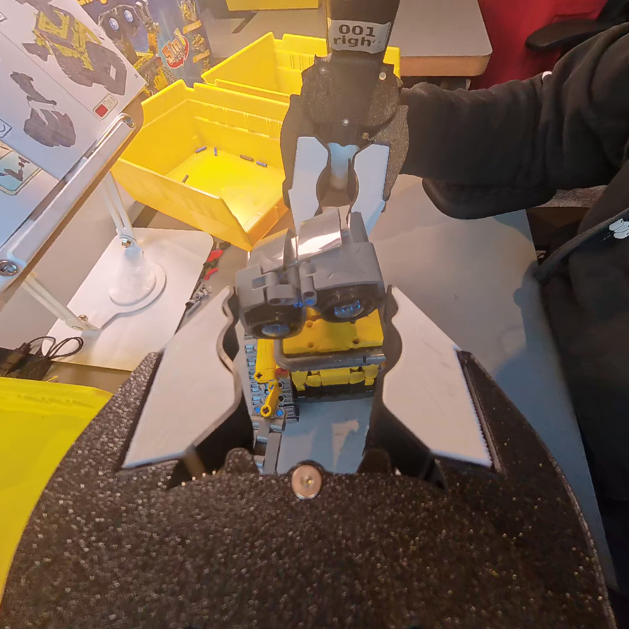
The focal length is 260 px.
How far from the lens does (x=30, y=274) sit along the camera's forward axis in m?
0.223

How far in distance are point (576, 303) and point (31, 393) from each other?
1.666ft

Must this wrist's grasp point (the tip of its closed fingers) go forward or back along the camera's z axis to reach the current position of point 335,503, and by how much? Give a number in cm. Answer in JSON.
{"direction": "back", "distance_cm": 10.3}

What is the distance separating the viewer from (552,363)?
28.3cm

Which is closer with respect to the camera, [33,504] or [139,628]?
[139,628]

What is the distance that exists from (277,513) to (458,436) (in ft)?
0.150

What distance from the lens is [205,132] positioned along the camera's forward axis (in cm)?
50.9

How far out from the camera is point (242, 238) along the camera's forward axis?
36.3 centimetres

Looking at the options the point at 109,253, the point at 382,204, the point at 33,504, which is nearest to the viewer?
the point at 382,204

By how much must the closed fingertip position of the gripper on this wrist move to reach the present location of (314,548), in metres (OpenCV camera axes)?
(0.000, 0.053, -0.109)

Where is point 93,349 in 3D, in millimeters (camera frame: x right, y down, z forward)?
(-273, 43, 326)

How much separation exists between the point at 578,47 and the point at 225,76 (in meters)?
0.518

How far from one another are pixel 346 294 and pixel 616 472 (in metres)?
0.286

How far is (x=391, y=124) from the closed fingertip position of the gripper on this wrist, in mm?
145

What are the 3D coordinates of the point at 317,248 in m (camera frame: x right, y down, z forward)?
(0.002, -0.034, 0.136)

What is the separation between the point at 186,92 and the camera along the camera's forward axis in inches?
18.28

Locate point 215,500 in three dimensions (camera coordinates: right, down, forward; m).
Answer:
(-0.018, 0.035, 0.049)

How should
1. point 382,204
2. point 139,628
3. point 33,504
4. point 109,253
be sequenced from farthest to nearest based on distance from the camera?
point 109,253, point 33,504, point 382,204, point 139,628

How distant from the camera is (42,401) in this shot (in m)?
0.238

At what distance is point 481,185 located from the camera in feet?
1.257

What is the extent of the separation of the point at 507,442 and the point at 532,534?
19 millimetres

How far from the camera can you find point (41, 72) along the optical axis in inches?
8.59

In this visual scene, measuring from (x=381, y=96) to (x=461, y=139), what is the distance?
170mm

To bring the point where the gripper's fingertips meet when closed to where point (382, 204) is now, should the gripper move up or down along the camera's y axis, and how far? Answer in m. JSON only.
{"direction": "up", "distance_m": 0.066}

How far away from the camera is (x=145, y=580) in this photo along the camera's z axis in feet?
0.132

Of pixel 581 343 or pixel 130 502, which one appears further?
pixel 581 343

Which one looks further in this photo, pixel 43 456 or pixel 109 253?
pixel 109 253
